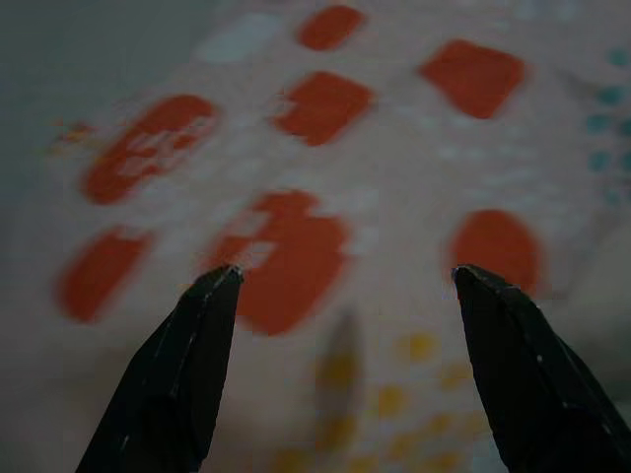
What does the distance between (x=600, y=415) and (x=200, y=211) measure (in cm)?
18.9

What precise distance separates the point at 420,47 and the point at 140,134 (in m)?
0.18

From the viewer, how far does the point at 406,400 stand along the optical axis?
181 millimetres

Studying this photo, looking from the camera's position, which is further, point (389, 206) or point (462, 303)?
point (389, 206)

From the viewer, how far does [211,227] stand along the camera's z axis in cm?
20.7

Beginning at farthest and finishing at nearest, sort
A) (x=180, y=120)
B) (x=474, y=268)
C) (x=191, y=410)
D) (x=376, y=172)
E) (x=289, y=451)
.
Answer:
1. (x=180, y=120)
2. (x=376, y=172)
3. (x=289, y=451)
4. (x=474, y=268)
5. (x=191, y=410)

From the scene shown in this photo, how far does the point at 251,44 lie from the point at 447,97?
13.6 centimetres

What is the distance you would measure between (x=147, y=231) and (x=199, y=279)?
0.13 m

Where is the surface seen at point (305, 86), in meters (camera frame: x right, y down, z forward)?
(-0.008, -0.091, 0.245)

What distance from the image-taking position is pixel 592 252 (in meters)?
0.24

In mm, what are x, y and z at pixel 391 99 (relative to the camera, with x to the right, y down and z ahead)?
(42, -79, 233)

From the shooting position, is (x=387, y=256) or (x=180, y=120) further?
(x=180, y=120)

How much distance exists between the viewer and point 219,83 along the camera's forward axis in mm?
261

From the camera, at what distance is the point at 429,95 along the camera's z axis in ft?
0.77

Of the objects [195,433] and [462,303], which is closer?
[195,433]

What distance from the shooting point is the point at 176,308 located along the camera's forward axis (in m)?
0.09

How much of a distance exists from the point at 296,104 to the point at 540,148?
14.4 centimetres

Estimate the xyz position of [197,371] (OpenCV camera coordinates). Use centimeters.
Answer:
(-2.3, 2.6, 7.8)

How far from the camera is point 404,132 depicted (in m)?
0.22

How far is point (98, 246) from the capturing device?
216mm

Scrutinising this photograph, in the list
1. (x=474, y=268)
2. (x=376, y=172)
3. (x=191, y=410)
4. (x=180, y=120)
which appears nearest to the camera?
(x=191, y=410)

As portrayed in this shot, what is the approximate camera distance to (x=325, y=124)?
228mm

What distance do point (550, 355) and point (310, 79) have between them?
0.708 feet
